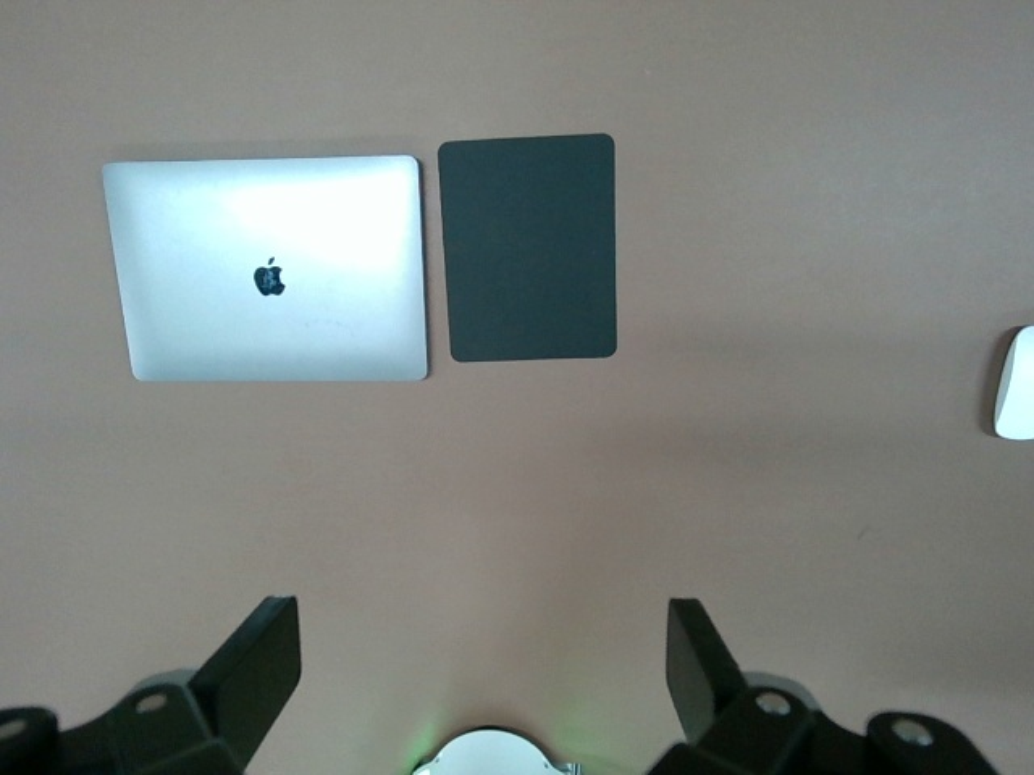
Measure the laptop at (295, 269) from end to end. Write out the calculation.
Real size ≈ 30.5 cm
Edge pixels: (117, 274), (422, 267)
Size in the image = √((422 − 117)² + (274 − 267)²) = 305 px
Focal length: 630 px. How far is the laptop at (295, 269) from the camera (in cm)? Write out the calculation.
Distance = focal length × real size / size in the image = 630 × 30.5 / 305 = 63.0 cm
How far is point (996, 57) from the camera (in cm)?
55.0
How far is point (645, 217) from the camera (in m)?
0.588
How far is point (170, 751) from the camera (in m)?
0.087
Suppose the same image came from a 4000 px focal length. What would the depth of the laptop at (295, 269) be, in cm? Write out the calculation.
Distance = focal length × real size / size in the image = 4000 × 30.5 / 305 = 400.0 cm
